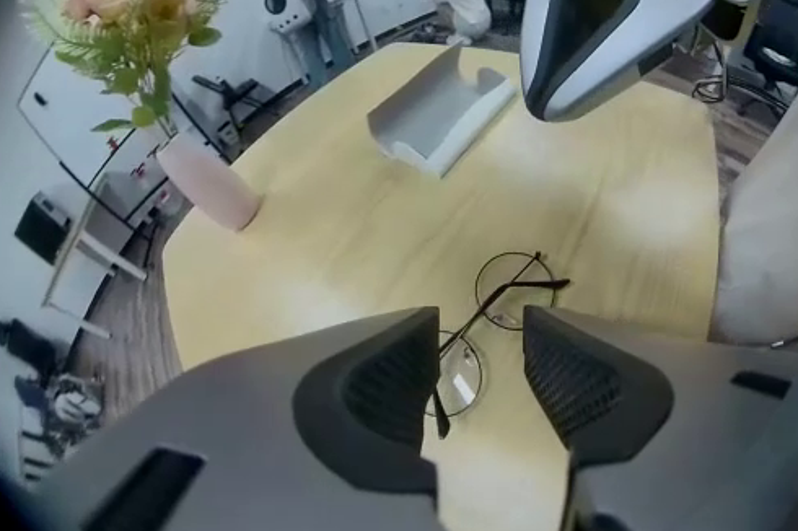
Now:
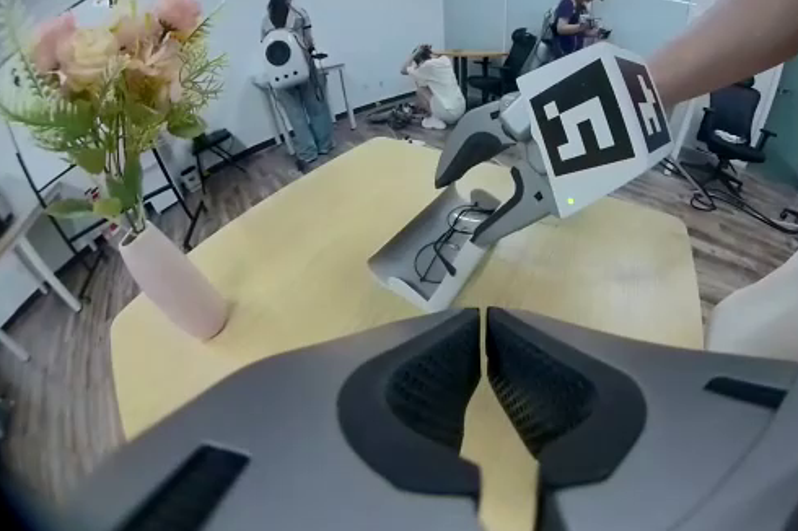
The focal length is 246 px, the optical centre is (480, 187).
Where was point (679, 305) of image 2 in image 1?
[687, 181]
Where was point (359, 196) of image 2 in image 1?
[370, 94]
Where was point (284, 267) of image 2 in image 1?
[305, 160]
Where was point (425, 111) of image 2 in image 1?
[449, 29]
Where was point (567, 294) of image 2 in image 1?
[562, 158]
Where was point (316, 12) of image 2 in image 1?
out of view
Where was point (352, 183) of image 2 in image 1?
[365, 85]
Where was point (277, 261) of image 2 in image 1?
[300, 156]
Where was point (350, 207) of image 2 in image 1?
[363, 104]
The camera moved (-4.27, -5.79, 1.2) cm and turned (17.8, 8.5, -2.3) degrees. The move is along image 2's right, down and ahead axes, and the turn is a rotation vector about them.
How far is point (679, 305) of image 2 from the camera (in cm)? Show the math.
Same point in image 1: (687, 181)
Lens distortion: too large to triangulate
Depth by eye: about 20.6 cm
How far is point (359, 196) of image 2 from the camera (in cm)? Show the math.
Same point in image 1: (370, 94)
Lens distortion: too large to triangulate
Depth by eye: about 35.7 cm
